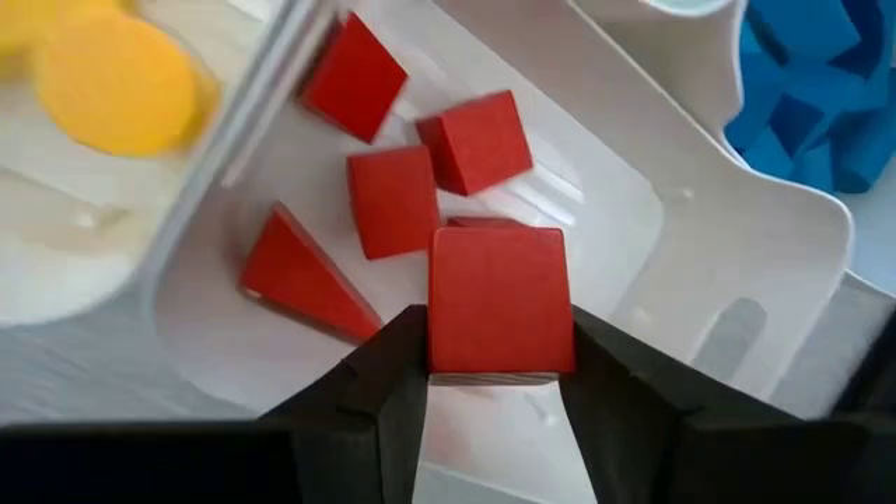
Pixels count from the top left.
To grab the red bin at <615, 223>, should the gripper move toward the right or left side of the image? right
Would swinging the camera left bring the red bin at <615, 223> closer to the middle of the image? no
